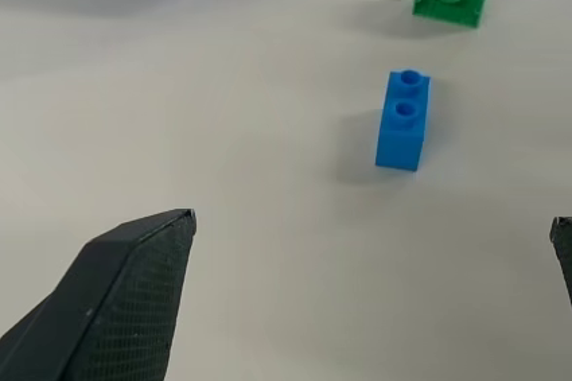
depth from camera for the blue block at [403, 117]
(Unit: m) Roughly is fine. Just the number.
0.18
